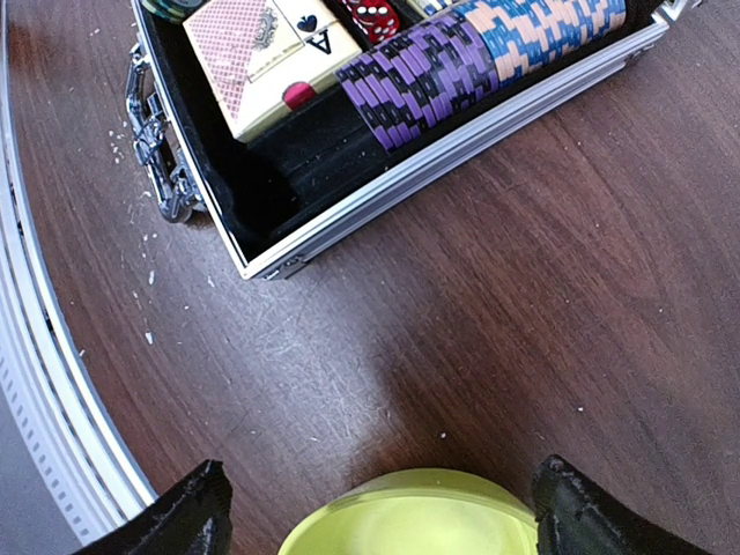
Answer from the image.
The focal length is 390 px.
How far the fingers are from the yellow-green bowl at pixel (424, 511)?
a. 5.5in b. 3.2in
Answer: b
